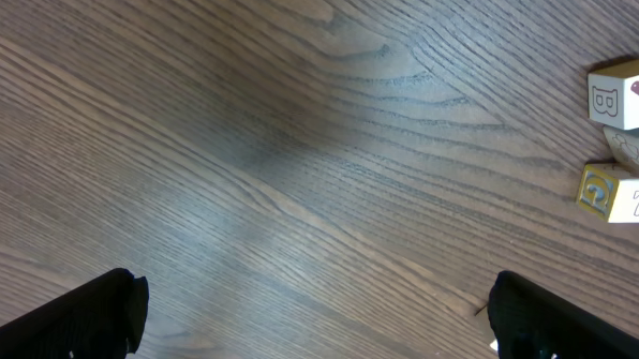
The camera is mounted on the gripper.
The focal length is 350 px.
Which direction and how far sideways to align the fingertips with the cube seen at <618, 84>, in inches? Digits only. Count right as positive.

6.9

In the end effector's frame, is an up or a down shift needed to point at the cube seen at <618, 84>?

up

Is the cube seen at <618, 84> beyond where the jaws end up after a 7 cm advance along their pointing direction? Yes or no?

yes

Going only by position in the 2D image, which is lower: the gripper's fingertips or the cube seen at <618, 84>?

the gripper's fingertips

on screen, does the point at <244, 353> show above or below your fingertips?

below

